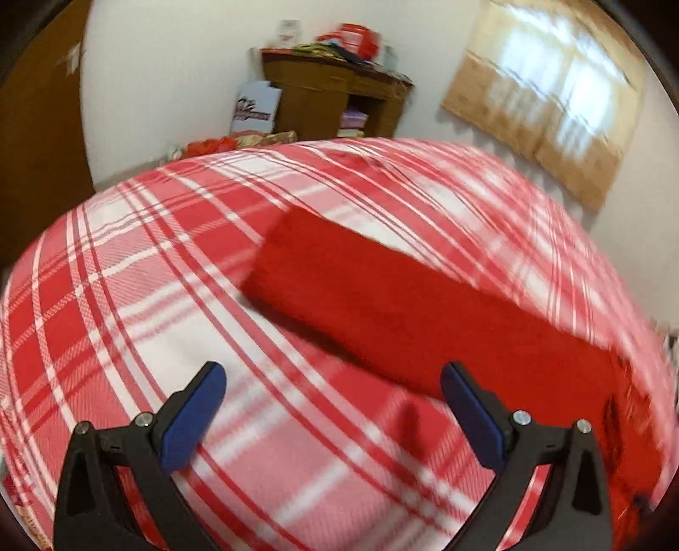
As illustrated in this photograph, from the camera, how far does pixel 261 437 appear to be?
0.088m

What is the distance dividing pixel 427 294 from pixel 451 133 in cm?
216.3

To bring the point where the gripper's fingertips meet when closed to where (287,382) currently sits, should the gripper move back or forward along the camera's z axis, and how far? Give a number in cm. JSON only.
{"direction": "back", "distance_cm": 2.4}

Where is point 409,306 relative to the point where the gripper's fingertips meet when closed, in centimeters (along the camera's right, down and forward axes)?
(4.7, -2.4, 2.0)

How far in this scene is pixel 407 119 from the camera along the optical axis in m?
1.832

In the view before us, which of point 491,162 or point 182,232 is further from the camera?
point 491,162

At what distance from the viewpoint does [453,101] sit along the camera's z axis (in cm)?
145.3

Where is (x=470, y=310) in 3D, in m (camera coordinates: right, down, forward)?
(0.099, 0.016, 0.165)

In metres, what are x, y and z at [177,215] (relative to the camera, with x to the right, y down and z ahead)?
(-0.111, -0.053, 0.159)

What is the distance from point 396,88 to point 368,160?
184.8 centimetres

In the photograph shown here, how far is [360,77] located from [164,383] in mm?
1790

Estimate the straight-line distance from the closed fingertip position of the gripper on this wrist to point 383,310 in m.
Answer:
0.039

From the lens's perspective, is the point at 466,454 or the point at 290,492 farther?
the point at 466,454

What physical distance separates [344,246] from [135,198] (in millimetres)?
181

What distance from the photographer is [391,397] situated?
0.113 meters

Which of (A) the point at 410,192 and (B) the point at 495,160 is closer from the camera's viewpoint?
(A) the point at 410,192

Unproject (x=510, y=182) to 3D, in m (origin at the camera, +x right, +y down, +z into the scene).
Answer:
(0.535, -0.317, 0.590)

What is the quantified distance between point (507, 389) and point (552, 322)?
14.7cm

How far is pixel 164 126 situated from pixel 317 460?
5.704ft

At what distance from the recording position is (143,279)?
11.8 cm

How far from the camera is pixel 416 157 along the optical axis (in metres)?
0.379

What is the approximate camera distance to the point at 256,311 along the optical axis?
12.7cm

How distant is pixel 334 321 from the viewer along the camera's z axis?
12.9cm

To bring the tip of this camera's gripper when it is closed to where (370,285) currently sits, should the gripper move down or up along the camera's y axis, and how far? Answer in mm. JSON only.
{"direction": "up", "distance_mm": 37}

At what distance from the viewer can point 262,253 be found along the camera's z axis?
0.146 metres

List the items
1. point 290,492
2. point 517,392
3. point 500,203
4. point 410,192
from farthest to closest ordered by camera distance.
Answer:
point 500,203
point 410,192
point 517,392
point 290,492

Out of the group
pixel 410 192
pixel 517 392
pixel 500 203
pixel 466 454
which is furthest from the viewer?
pixel 500 203
